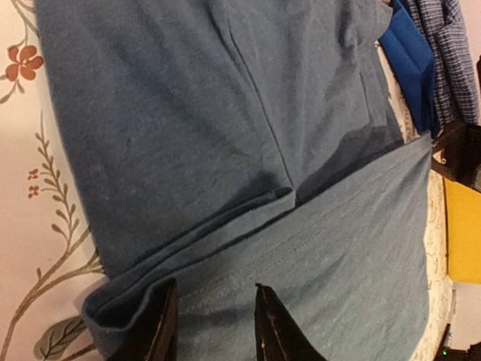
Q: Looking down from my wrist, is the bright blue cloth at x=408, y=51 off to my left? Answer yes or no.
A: no
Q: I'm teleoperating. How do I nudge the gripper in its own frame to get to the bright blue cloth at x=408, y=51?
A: 214 mm right, then 67 mm up, then 231 mm forward
